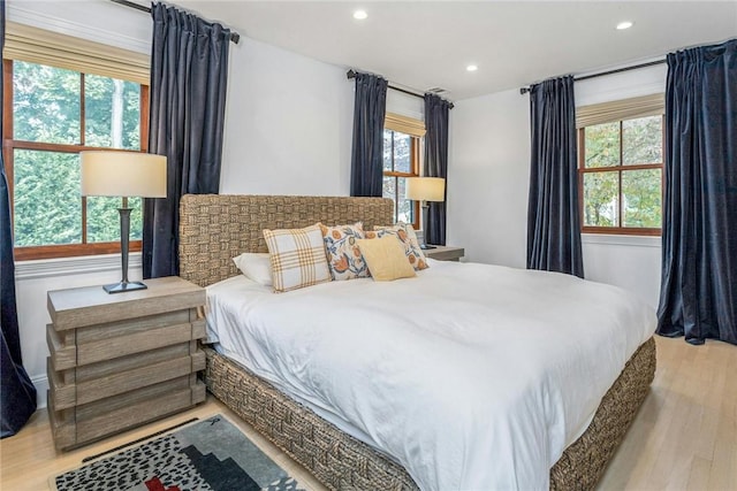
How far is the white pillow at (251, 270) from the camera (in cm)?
269.1
